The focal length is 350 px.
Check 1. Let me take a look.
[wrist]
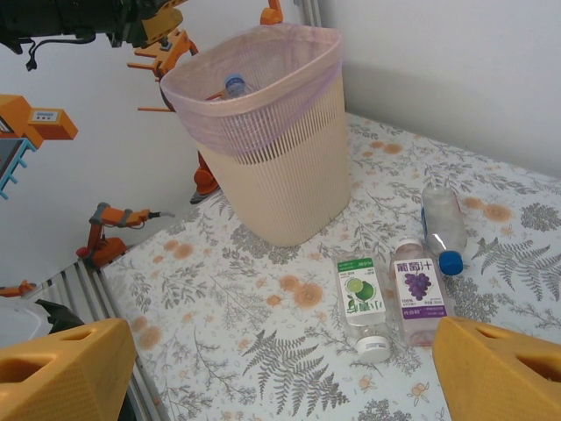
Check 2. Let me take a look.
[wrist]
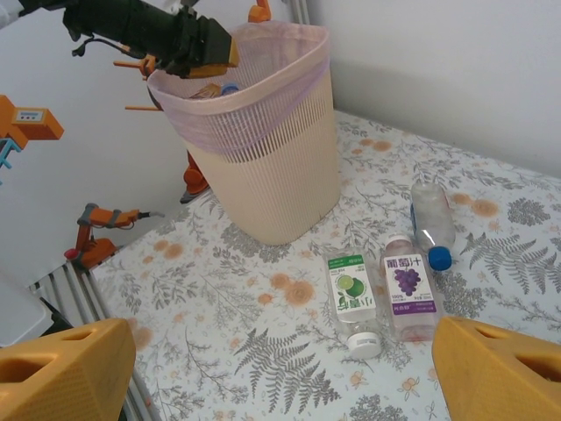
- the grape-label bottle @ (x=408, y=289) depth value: 45.7 cm.
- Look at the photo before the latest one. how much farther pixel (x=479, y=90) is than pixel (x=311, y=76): 21.5 cm.
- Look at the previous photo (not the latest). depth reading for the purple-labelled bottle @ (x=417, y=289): 45.9 cm.
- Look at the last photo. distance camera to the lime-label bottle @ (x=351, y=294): 47.3 cm.
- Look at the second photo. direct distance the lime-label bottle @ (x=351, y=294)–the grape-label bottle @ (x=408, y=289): 7.5 cm.
